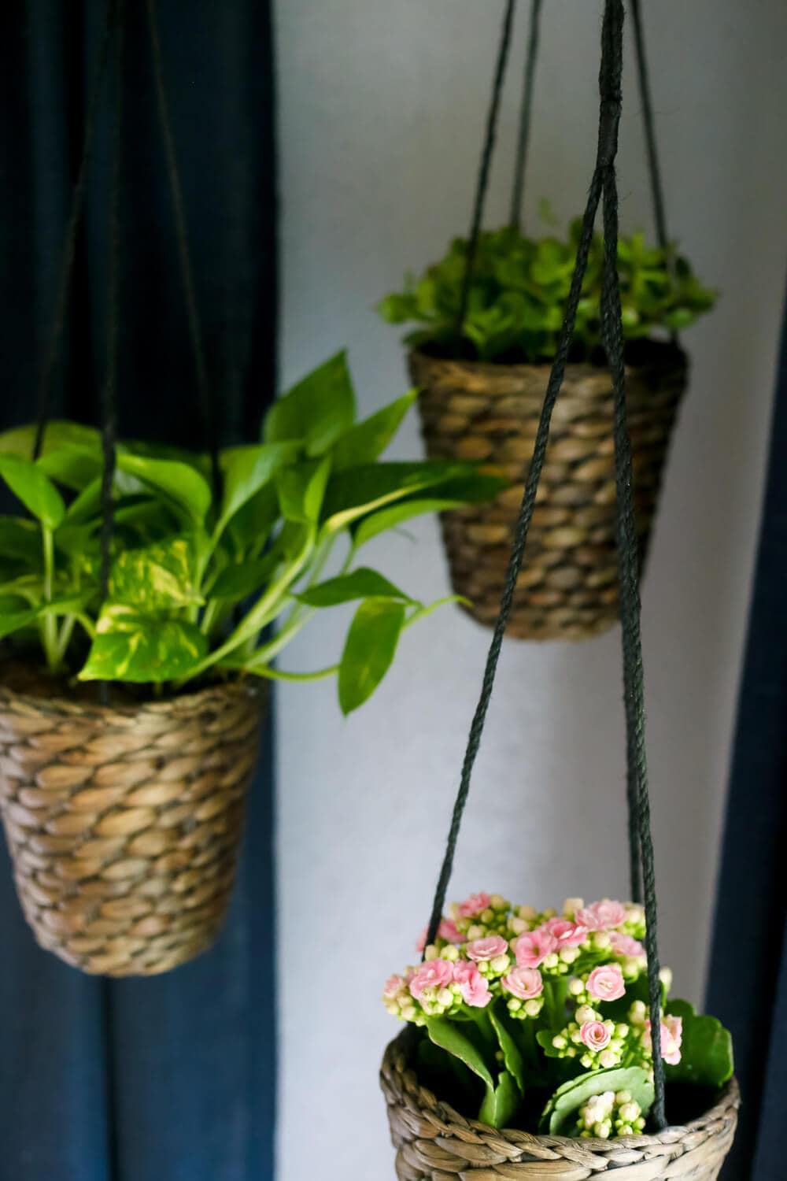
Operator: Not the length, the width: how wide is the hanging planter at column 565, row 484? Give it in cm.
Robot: Approx. 14.6 cm.
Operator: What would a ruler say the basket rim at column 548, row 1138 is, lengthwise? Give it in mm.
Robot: Approx. 144 mm.
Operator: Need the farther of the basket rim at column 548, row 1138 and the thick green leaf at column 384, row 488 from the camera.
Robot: The thick green leaf.
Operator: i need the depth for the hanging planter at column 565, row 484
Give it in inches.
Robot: Approx. 33.9 in.
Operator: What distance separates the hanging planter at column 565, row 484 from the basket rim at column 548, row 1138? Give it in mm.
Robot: Approx. 354 mm.
